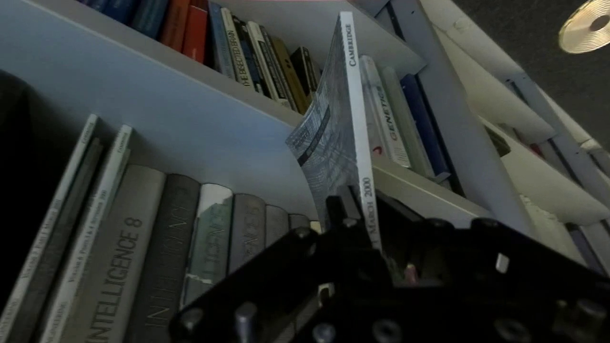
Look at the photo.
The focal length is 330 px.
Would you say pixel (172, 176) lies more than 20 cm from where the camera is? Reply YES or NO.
YES
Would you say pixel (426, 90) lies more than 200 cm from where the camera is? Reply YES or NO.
NO
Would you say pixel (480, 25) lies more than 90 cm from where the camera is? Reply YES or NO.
YES
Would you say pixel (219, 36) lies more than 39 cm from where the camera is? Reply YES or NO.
YES
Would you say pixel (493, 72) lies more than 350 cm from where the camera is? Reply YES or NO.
NO
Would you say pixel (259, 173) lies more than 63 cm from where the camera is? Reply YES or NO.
NO
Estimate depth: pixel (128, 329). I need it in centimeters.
27.1 cm
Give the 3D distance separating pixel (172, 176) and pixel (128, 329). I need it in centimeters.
15.5 cm
